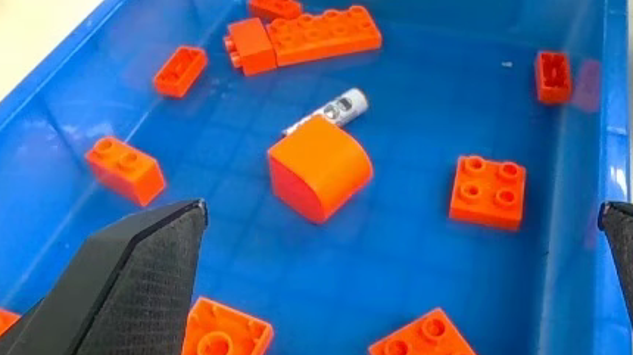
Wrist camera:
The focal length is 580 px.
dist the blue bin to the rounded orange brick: 112 millimeters.
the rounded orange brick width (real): 40 millimeters.
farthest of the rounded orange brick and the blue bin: The rounded orange brick.
